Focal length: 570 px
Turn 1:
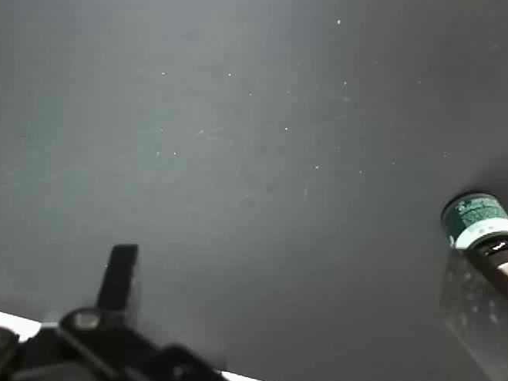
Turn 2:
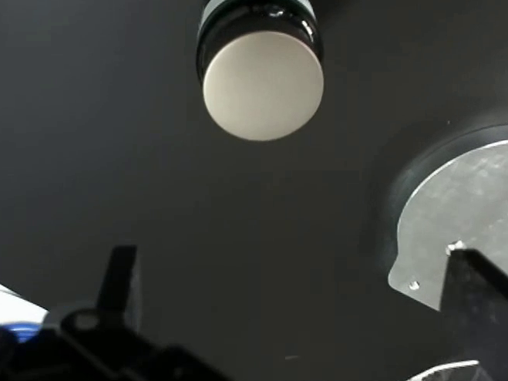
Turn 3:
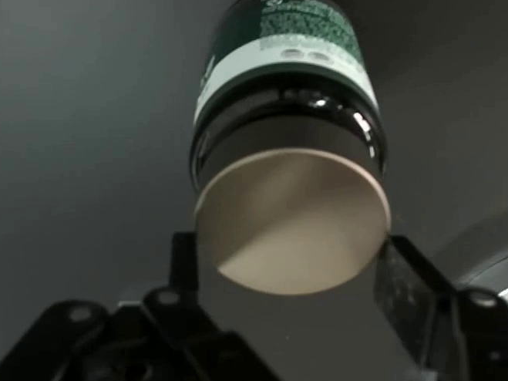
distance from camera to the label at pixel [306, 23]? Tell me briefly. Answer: Roughly 20.0 cm.
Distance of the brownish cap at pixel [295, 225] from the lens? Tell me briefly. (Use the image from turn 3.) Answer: Maybe 16.1 cm.
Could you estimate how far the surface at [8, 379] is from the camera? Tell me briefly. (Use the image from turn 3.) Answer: It's about 9.1 cm away.
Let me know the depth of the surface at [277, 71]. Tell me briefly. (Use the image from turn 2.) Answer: I'd say 25.4 cm.
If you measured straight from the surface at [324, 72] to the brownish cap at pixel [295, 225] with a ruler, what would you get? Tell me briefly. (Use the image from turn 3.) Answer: approx 4.7 cm
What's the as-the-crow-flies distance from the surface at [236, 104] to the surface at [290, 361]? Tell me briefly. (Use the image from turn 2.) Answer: Approximately 38.0 cm.
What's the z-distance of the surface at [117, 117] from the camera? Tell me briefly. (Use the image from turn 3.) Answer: Depth: 27.4 cm.
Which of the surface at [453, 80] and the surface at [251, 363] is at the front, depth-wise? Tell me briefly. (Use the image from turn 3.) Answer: I'd say the surface at [251, 363].
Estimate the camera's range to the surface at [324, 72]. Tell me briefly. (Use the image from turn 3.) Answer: 17.3 cm.
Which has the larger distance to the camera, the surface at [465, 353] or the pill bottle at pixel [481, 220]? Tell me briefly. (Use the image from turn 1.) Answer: It would be the surface at [465, 353].
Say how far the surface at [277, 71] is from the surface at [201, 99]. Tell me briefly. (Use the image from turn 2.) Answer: 14.5 cm or so.
